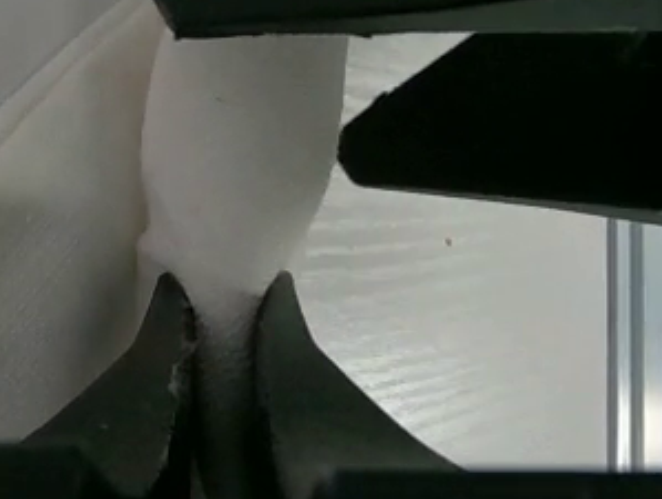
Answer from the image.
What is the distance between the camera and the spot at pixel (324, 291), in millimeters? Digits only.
190
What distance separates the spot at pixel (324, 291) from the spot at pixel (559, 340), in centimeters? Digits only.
10.9
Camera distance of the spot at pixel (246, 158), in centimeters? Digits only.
14.8
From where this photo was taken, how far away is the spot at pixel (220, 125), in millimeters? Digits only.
145
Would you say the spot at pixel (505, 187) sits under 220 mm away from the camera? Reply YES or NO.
YES
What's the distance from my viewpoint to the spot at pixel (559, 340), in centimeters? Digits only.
27.3
